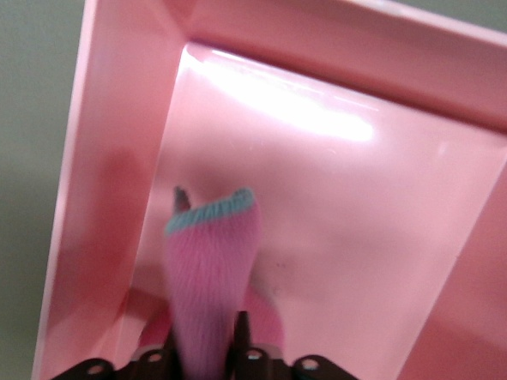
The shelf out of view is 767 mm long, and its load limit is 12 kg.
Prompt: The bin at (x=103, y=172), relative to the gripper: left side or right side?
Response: left

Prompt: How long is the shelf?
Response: 767 mm

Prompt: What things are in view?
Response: Bin, fuzzy fabric item, black gripper

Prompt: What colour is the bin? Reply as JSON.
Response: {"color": "pink"}

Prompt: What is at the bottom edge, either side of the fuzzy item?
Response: It is a black gripper with visible screws.

